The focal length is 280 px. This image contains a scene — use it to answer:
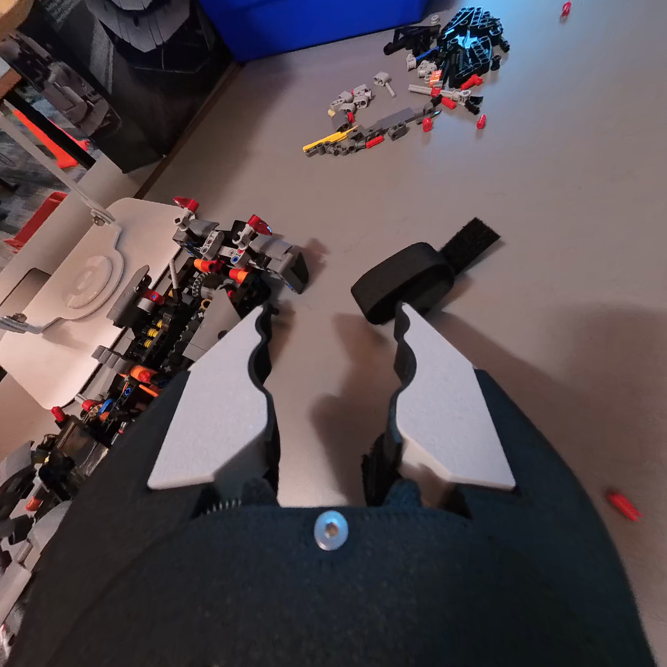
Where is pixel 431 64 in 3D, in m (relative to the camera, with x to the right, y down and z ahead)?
(0.091, -0.251, 0.264)

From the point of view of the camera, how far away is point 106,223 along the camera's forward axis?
12.88 inches

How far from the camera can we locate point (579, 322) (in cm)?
15.1

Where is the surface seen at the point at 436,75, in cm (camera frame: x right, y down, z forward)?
(9.2, -23.2, 25.5)

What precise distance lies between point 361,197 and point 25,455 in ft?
0.94

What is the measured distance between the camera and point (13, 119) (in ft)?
10.39

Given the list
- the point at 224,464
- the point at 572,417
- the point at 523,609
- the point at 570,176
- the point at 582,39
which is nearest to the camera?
the point at 523,609

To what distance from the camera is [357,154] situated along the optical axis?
0.846 feet

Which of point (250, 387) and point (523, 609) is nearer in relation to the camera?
point (523, 609)

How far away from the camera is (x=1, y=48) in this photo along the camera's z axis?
265mm

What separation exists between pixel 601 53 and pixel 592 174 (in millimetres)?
125

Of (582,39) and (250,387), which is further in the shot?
(582,39)

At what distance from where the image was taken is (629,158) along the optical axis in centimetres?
17.8

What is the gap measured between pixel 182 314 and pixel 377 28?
39.4 centimetres

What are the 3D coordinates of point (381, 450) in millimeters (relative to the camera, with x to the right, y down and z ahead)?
(26, 63, 153)

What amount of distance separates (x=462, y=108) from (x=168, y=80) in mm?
356

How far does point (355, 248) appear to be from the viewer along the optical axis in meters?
0.22

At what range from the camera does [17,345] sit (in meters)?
0.29

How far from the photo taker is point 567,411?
0.452 feet

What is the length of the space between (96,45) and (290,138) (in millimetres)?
211

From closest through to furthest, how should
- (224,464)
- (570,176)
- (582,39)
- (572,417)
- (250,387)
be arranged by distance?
(224,464), (250,387), (572,417), (570,176), (582,39)

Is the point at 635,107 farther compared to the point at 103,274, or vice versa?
the point at 103,274

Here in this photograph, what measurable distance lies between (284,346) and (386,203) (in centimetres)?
13.8
